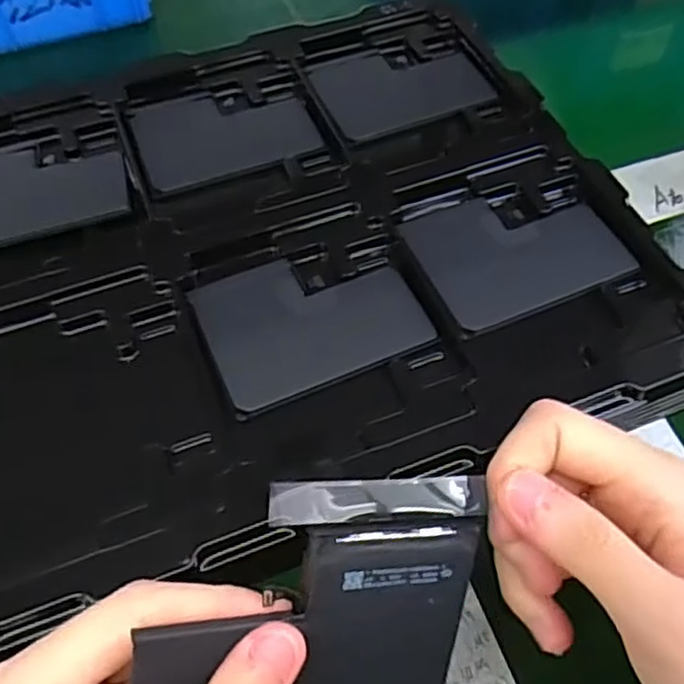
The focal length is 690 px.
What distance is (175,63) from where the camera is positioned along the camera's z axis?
398 millimetres

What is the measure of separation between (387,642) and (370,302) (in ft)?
0.482

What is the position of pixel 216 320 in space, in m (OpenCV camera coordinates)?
(-0.054, -0.009, 0.299)

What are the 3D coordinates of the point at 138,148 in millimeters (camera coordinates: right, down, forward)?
(-106, -100, 361)

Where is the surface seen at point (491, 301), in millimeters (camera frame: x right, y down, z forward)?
(65, -17, 301)

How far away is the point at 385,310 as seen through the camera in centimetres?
30.0

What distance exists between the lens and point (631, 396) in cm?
27.2

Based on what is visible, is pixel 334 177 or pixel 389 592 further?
pixel 334 177

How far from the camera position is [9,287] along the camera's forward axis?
310mm

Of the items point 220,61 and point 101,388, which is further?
point 220,61

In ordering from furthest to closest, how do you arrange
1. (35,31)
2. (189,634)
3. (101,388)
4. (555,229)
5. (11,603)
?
(35,31) > (555,229) > (101,388) > (11,603) > (189,634)

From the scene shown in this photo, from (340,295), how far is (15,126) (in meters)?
0.210

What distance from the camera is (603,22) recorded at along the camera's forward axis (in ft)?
1.920

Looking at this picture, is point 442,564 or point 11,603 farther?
point 11,603

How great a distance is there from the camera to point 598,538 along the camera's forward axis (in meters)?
0.179

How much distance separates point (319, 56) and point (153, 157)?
11.8 cm

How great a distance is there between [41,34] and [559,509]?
0.445 meters

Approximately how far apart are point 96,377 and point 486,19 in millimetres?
442

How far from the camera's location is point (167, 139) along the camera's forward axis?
366 mm

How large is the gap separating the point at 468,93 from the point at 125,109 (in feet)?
0.617

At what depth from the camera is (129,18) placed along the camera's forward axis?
0.464 meters

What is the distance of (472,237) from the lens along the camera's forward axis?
32.3 cm

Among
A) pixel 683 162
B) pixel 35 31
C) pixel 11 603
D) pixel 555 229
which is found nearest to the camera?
pixel 11 603
